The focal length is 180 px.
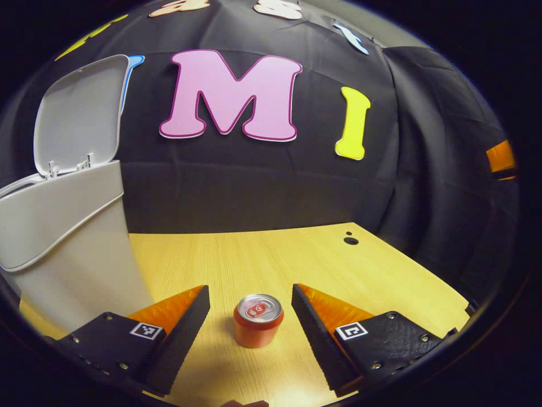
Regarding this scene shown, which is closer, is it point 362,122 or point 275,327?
point 275,327

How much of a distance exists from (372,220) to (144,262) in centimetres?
88.7

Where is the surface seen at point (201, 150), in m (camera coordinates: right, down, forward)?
(-0.169, -0.154, 0.410)

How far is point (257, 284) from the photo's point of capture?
1.166 ft

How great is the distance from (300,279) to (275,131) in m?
0.42

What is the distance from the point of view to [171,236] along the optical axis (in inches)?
19.27

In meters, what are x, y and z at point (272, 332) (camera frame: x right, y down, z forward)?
(0.009, 0.185, 0.174)

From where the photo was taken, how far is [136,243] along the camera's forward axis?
414 millimetres

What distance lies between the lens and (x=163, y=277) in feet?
1.05

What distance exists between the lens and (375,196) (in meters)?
0.69

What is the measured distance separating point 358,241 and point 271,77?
2.079ft

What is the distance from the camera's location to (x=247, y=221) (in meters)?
0.56

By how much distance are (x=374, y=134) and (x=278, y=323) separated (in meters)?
0.70

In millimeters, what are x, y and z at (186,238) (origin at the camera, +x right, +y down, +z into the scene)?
(-253, 121, 489)

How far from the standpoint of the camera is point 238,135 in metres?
0.42

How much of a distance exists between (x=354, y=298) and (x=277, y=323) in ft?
0.80

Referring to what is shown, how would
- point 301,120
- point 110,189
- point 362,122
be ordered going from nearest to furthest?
point 110,189 < point 301,120 < point 362,122

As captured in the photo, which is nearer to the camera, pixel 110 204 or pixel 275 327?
pixel 110 204

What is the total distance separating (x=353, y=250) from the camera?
0.51 metres

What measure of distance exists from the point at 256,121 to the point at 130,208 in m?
0.45

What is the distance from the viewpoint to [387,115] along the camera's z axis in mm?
536

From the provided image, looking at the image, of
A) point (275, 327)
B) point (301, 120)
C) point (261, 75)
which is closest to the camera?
point (275, 327)

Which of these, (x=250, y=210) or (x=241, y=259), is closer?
(x=241, y=259)
